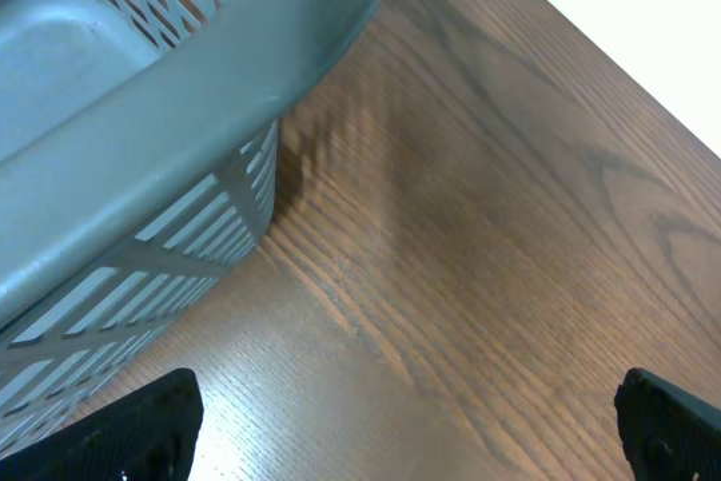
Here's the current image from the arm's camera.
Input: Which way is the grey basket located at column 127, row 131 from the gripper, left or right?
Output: left
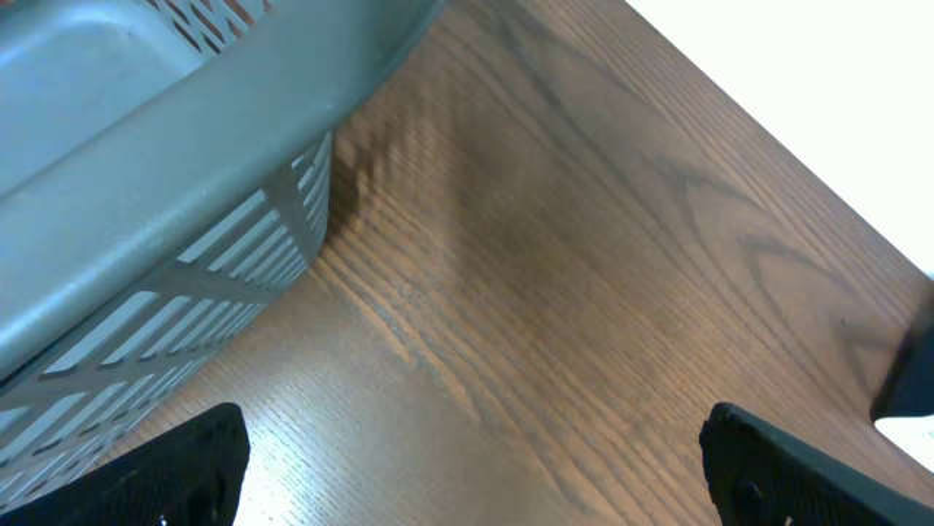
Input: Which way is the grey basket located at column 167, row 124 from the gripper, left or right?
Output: left
